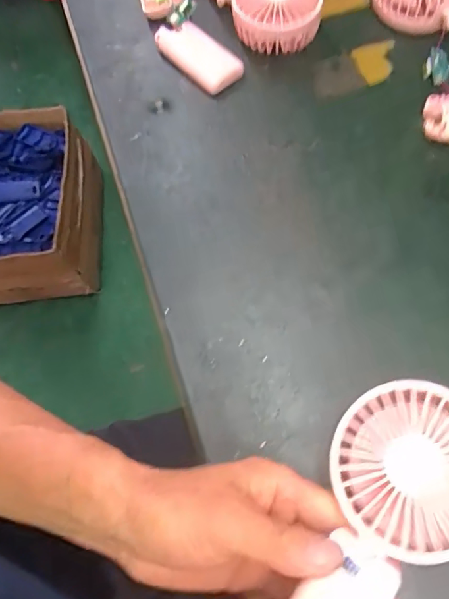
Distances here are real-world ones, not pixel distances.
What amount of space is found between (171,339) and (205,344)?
0.086ft

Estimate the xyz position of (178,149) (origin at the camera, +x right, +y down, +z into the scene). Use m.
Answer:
(-0.041, -0.136, 0.444)

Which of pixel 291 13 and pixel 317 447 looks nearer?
pixel 317 447

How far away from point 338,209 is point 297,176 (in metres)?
0.046

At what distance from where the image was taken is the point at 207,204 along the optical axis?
1.417ft

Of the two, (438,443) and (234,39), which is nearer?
(438,443)

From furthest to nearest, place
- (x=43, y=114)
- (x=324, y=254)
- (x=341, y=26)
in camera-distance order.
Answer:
(x=43, y=114), (x=341, y=26), (x=324, y=254)

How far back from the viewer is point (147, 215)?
0.445m

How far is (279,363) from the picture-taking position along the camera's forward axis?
1.238 feet

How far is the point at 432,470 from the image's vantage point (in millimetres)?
266

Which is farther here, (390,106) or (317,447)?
(390,106)

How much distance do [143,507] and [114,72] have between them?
0.394 metres

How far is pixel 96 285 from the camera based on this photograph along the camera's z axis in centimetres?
119.1

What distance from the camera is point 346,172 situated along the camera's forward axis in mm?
423

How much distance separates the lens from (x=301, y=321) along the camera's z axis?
0.385 metres

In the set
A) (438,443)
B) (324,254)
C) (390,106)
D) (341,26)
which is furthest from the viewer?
(341,26)

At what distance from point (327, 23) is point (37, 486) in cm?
48.4

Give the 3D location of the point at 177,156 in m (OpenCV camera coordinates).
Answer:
(-0.042, -0.130, 0.443)

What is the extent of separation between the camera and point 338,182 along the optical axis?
421 millimetres

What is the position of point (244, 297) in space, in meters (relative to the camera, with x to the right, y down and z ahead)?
(0.017, -0.003, 0.399)

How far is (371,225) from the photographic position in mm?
409

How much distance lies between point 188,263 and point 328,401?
0.513 feet

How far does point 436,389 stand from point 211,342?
6.67 inches
